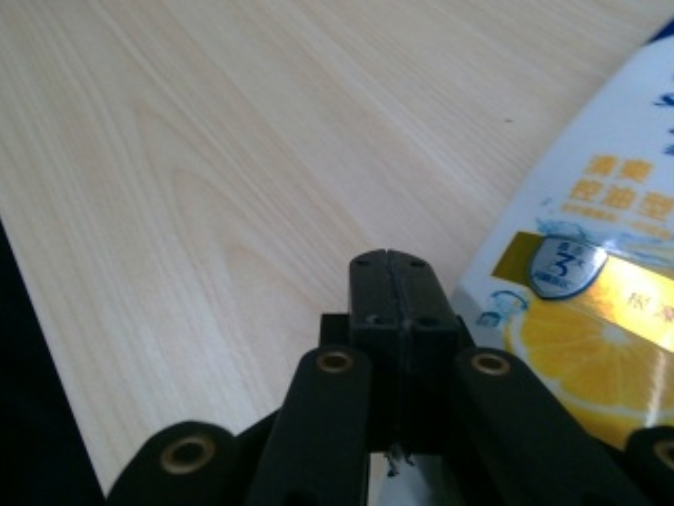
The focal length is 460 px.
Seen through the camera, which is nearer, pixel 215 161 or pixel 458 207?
pixel 458 207

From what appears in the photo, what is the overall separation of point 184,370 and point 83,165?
0.100m

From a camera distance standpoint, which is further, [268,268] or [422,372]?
[268,268]

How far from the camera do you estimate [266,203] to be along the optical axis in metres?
0.156

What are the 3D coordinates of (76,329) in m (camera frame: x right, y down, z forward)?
(-0.088, 0.026, 0.154)

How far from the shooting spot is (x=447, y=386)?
2.98 inches

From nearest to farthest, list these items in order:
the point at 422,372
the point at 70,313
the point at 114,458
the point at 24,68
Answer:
the point at 422,372 → the point at 114,458 → the point at 70,313 → the point at 24,68

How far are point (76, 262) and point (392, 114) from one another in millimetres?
124

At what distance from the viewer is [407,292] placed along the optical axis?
8.6 cm

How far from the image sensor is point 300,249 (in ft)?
0.481

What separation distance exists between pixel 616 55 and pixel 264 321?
0.142 metres

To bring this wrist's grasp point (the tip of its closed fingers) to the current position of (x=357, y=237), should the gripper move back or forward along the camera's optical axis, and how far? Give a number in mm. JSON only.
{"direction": "forward", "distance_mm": 31}

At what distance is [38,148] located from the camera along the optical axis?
0.193m

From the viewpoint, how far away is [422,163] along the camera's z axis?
0.487 ft

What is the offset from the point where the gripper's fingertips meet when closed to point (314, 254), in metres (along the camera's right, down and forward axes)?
(-0.017, -0.006, 0.032)

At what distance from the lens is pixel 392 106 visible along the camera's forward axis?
0.160 meters

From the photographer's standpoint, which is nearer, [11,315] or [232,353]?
[232,353]

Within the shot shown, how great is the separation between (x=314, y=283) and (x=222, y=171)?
5.8cm

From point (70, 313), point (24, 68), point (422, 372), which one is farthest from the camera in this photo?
point (24, 68)

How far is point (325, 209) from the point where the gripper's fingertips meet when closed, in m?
0.045

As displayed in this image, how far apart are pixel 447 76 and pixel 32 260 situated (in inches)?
6.51

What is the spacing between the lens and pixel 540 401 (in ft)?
0.199

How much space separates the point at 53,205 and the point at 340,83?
0.121m

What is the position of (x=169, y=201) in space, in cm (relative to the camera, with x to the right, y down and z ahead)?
(-6.1, -1.9, 16.6)

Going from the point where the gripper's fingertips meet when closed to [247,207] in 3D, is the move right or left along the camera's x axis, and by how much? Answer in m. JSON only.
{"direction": "left", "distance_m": 0.040}

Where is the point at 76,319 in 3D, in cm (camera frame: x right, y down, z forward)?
(-8.8, 2.3, 15.6)

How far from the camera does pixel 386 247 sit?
14.0cm
